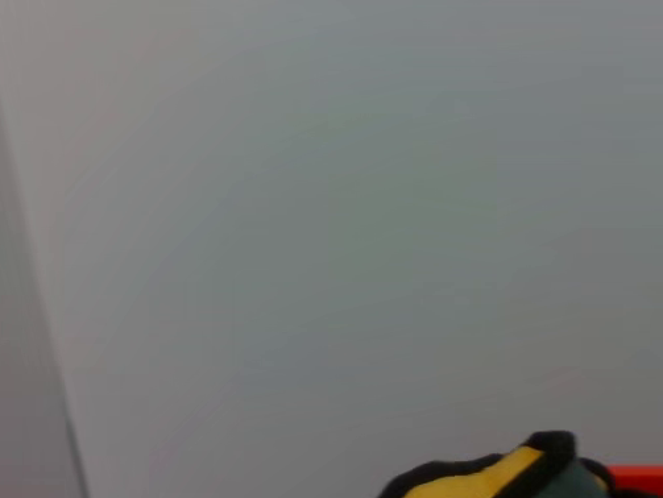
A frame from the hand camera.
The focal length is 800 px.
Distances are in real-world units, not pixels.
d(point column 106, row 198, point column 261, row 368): 12 cm
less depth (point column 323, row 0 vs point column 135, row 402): point column 323, row 0
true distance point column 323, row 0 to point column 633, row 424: 26 cm
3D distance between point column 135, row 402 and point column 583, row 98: 28 cm
